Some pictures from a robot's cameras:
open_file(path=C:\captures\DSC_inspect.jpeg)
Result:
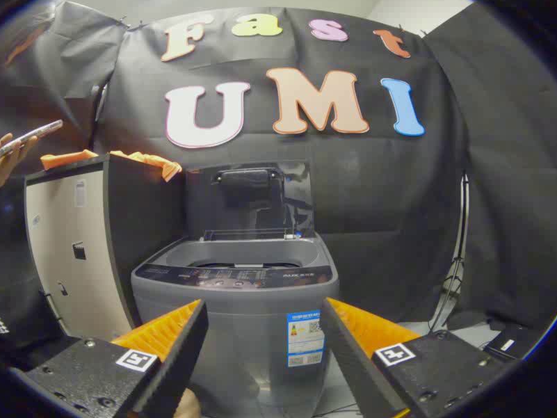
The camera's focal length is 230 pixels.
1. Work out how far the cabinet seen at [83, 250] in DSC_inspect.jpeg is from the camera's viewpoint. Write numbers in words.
Thirty centimetres
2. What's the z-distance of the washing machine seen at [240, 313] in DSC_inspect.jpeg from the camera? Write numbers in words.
Twenty-six centimetres
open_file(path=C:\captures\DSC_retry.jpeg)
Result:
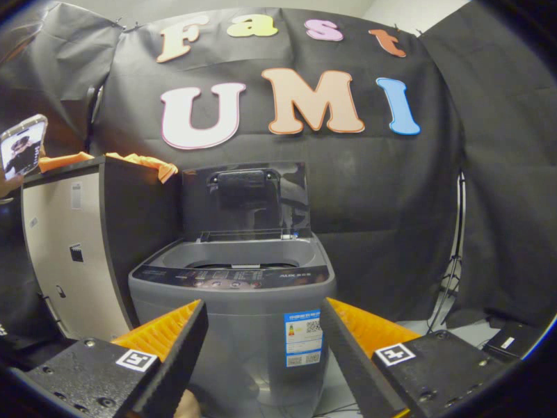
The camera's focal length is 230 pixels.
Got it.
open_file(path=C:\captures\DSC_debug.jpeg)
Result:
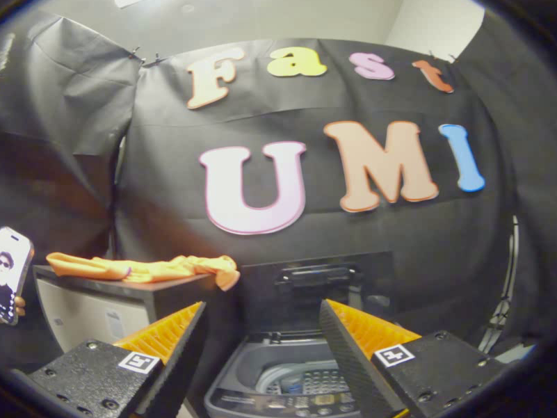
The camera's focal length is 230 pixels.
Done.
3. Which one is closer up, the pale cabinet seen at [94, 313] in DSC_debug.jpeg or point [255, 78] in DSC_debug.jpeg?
The pale cabinet seen at [94, 313] in DSC_debug.jpeg
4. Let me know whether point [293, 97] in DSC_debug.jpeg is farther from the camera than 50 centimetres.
Yes
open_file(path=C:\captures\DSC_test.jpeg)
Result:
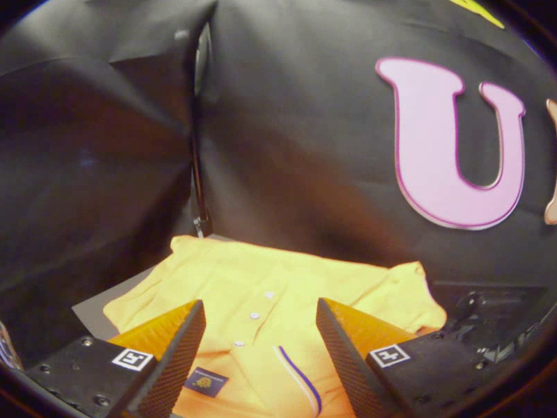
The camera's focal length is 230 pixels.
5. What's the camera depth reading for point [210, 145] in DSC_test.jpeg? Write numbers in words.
Thirty-six centimetres
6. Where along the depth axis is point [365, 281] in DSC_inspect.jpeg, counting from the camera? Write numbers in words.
Seventy-two centimetres
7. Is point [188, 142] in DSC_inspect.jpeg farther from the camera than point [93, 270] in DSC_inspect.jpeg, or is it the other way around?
Point [188, 142] in DSC_inspect.jpeg
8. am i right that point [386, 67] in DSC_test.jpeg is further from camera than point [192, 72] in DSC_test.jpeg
No
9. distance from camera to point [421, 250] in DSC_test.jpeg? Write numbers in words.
Thirty centimetres
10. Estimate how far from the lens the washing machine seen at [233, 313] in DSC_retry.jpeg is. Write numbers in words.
Twenty-six centimetres
